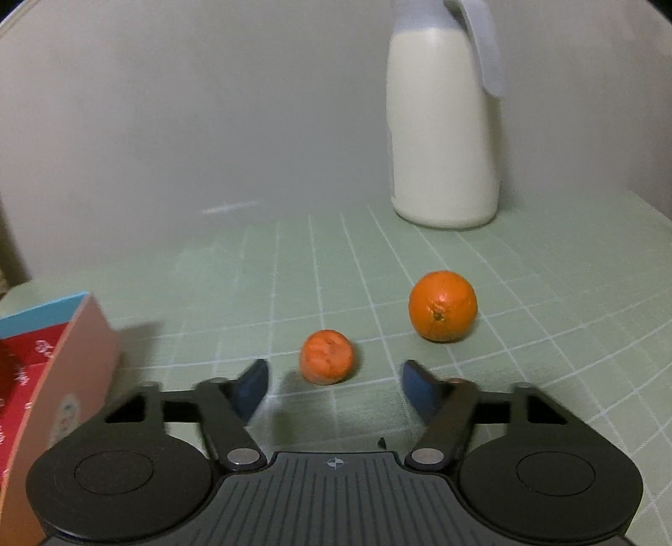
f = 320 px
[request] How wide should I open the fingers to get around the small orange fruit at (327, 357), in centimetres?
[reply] 3.1 centimetres
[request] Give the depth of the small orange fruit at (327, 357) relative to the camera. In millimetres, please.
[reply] Its depth is about 166 millimetres.
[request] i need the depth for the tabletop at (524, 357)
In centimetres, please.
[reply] Somewhere near 16.6 centimetres.
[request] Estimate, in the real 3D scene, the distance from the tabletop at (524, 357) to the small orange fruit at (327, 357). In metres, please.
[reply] They're about 0.121 metres apart.
